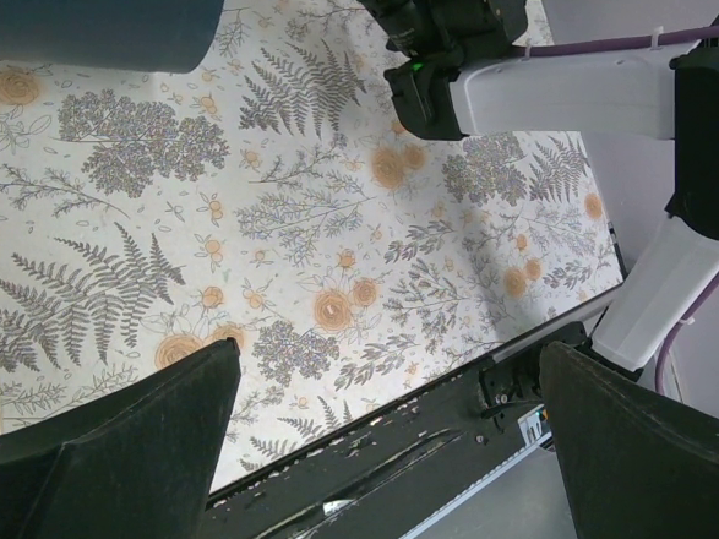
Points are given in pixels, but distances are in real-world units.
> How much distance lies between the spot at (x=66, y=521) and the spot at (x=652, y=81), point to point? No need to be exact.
The 3D distance between the spot at (x=66, y=521) and the spot at (x=652, y=81) comes to 380 millimeters.
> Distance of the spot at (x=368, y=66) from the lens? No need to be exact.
Along the camera's viewing axis, the spot at (x=368, y=66) is 588 millimeters out.
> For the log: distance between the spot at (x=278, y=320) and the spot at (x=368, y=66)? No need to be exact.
The direct distance between the spot at (x=278, y=320) and the spot at (x=368, y=66) works out to 300 millimeters.
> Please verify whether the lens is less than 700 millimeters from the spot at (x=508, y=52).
yes
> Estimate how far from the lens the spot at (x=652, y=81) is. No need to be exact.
From where the picture was taken, the spot at (x=652, y=81) is about 331 millimeters away.
